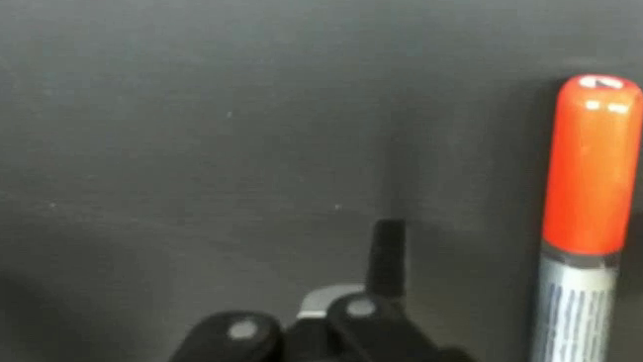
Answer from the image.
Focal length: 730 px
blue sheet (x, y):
Not in this picture.
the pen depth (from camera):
15.3 centimetres.
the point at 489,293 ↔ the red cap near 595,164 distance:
4.6 centimetres.
